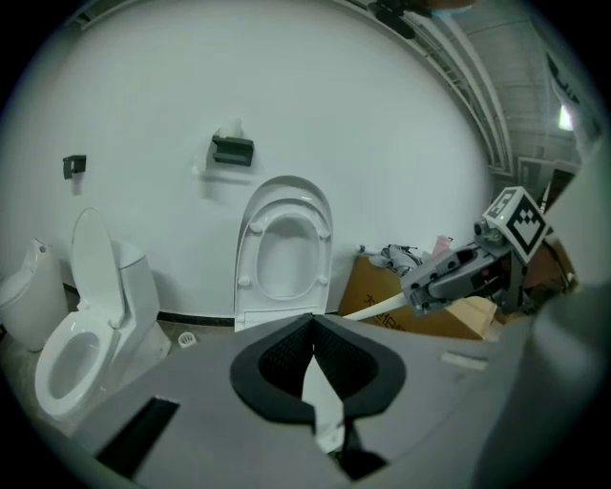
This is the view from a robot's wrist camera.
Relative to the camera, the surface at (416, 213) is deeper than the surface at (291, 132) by 383 mm.
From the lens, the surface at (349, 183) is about 767 mm away.
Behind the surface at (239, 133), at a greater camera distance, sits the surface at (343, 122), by 134 mm.
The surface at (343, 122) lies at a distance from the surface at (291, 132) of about 297 mm.
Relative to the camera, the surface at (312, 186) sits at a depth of 532 mm.
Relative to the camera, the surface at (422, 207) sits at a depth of 982 mm.
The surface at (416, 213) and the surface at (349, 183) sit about 680 mm from each other.
